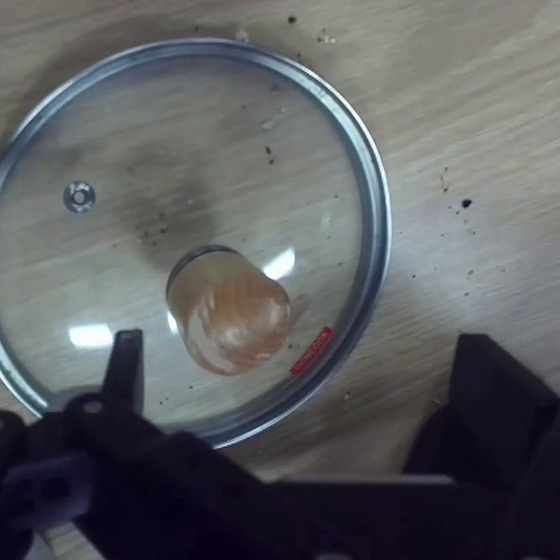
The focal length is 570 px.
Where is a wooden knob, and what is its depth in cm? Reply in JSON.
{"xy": [229, 302], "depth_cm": 17.4}
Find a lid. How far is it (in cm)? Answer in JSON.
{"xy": [197, 148], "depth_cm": 21.1}
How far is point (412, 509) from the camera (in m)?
0.090
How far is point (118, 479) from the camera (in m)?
0.098
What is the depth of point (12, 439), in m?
0.103
